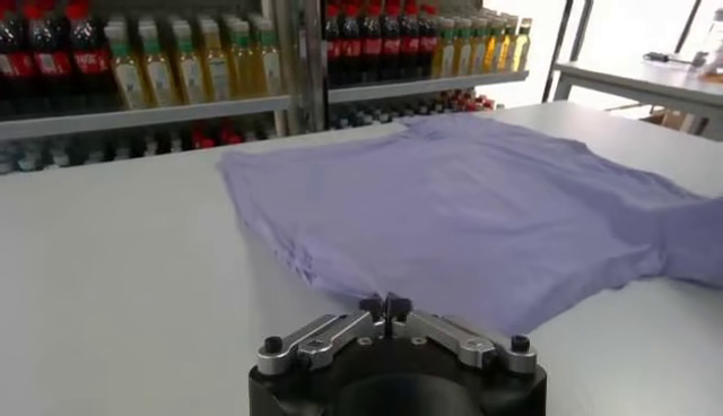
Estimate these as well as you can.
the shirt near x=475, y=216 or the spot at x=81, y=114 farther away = the spot at x=81, y=114
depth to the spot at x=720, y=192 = 50.8 cm
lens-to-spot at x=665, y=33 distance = 271.8 cm
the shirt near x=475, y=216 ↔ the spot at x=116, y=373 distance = 36.0 cm
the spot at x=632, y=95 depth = 111.7 cm
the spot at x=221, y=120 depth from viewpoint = 120.5 cm
